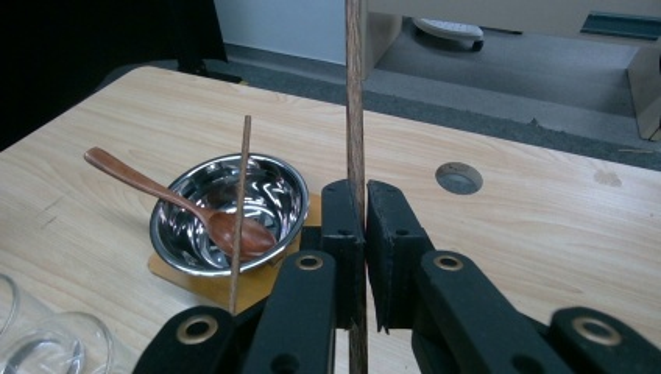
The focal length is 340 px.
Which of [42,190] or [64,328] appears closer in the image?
[64,328]

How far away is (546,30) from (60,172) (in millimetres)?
1429

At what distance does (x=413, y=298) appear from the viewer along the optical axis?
0.078 meters

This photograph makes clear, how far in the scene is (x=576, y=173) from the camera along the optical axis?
36.7cm

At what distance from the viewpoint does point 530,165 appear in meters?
0.377

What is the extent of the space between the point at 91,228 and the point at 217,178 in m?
0.144

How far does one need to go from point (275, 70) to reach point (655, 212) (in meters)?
1.625

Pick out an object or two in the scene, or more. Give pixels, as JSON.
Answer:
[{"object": "thin wooden stick", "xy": [354, 94]}, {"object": "steel bowl", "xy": [229, 208]}]

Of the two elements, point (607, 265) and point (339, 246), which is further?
point (607, 265)

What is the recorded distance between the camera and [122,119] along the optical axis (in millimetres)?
475

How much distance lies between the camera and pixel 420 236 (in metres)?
0.075

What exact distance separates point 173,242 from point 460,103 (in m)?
1.420

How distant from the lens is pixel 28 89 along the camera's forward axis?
50.12 inches

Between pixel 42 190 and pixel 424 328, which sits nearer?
pixel 424 328

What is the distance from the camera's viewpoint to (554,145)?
1.243m

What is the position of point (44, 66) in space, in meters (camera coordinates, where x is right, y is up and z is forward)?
(-1.093, 0.463, 1.290)

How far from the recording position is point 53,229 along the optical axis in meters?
0.346

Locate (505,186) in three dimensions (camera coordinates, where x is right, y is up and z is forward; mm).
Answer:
(188, 0, 358)
